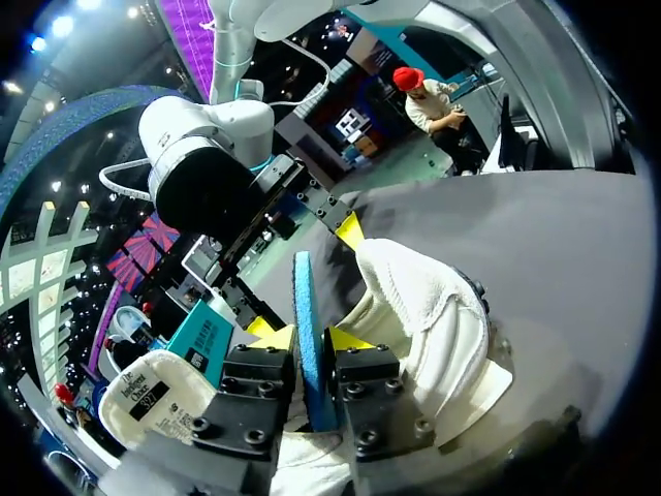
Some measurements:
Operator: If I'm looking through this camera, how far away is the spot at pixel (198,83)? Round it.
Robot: Approx. 3.5 m.
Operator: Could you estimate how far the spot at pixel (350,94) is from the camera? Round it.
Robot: Approx. 4.2 m.
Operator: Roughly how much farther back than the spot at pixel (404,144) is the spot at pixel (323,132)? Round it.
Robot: Approx. 1.2 m.
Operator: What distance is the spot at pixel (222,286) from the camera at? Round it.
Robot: Approx. 0.2 m.
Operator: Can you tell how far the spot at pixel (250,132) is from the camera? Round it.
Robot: Approx. 0.3 m.
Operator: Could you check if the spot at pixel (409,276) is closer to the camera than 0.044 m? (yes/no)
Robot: No.
